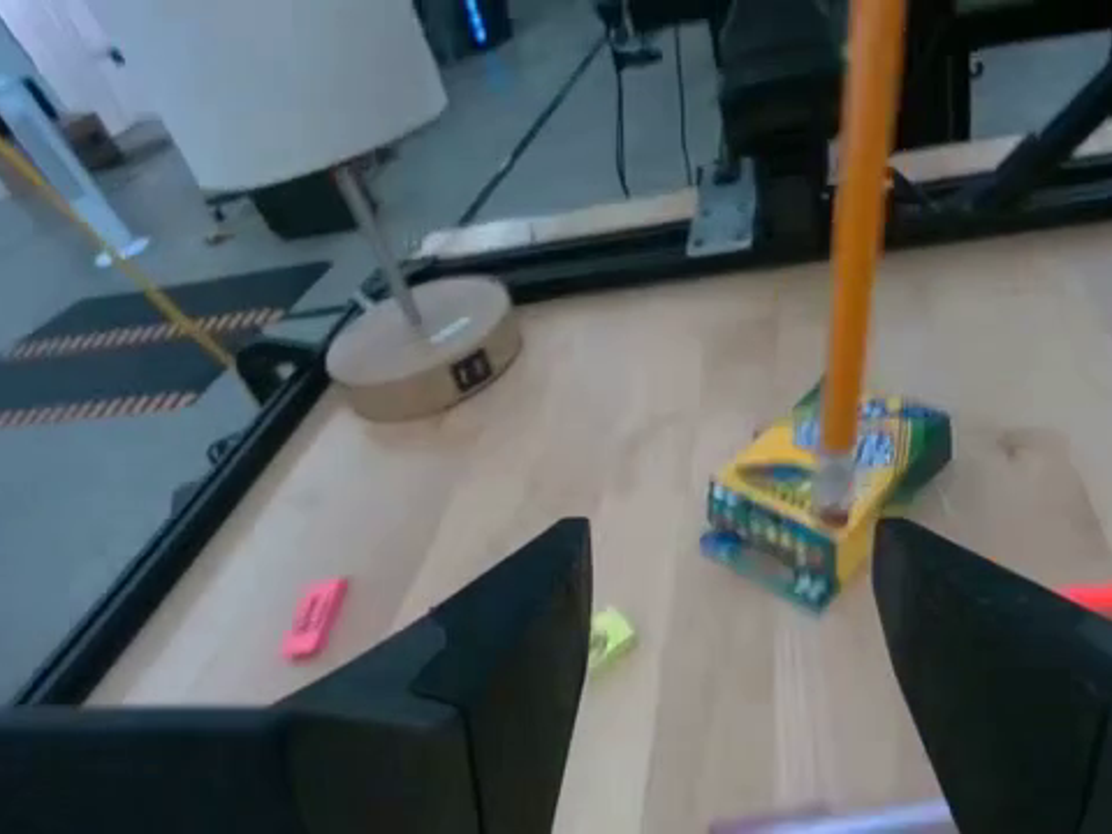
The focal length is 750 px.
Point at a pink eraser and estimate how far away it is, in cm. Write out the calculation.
Position in the image: (320, 603)
Opposite edges: (297, 660), (329, 580)
Size in pixels = √((329 − 297)² + (660 − 580)²) = 86 px
Physical size ≈ 4.4 cm
Distance from the camera = focal length × physical size ÷ size in pixels = 750 × 4.4 ÷ 86 = 38.4 cm
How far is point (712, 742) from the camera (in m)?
0.284
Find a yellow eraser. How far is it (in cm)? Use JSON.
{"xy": [612, 635], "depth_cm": 32.6}
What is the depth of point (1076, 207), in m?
0.507
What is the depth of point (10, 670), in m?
1.661
